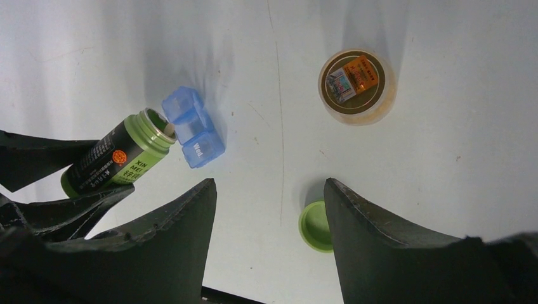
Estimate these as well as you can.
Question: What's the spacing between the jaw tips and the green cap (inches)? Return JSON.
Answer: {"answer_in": 5.5}

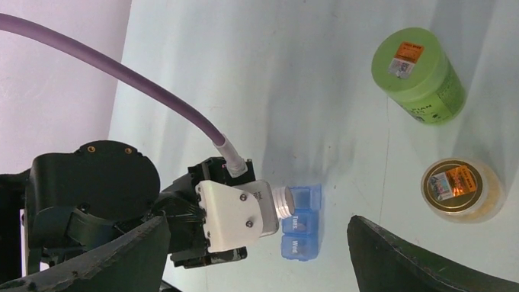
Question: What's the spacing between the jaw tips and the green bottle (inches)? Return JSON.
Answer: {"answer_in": 6.8}

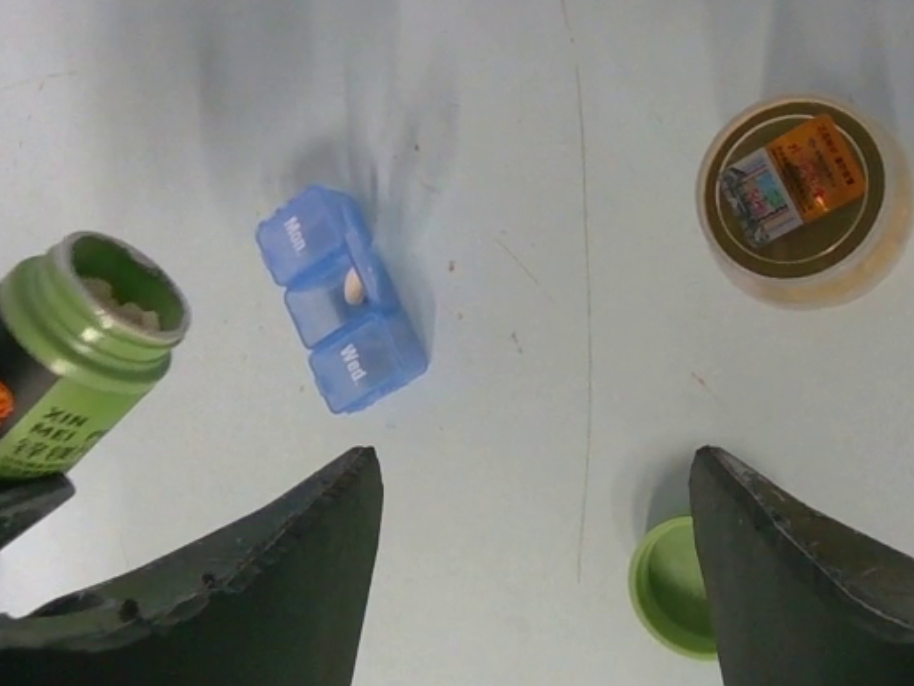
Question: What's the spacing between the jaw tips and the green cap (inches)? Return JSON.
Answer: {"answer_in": 5.6}

